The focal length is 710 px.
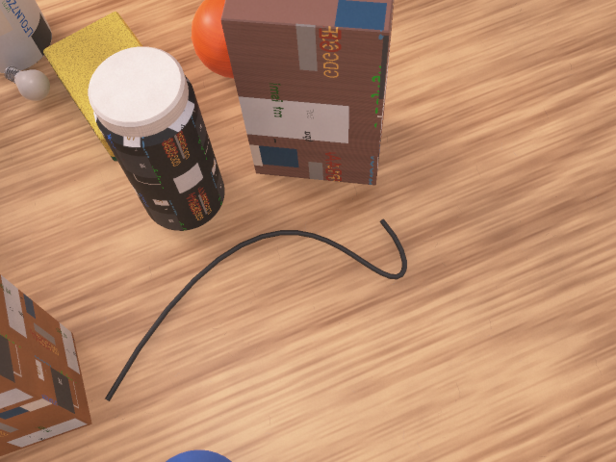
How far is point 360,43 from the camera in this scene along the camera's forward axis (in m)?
0.390

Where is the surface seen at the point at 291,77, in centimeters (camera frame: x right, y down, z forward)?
(-1.0, -9.3, 42.7)

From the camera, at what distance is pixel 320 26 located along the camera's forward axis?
382 mm

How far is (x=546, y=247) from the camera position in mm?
509

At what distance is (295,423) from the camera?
0.466 meters

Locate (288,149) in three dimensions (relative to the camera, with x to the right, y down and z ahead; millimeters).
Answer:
(-14, -58, 505)

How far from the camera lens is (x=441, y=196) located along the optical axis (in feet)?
1.739

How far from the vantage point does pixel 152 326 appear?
0.494 metres

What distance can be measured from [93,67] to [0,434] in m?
0.280

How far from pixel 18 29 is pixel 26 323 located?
27.0 centimetres

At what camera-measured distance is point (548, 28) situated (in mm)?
590

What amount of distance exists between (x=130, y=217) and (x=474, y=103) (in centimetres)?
28.2

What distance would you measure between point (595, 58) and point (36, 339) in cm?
47.0

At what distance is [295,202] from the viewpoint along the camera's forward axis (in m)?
0.534
